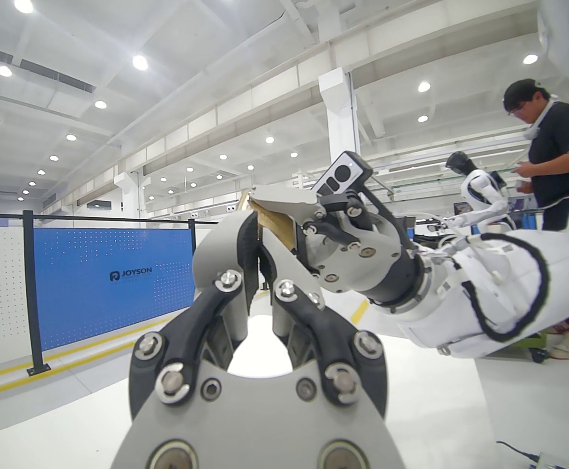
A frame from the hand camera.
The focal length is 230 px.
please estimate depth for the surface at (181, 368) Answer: It's 0.06 m away.
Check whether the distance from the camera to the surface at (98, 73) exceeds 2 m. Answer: yes
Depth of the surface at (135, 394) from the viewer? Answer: The camera is 0.06 m from the surface at (135, 394).
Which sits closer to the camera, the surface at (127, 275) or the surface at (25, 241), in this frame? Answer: Looks like the surface at (25, 241).
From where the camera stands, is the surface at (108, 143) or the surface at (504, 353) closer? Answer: Closer: the surface at (504, 353)
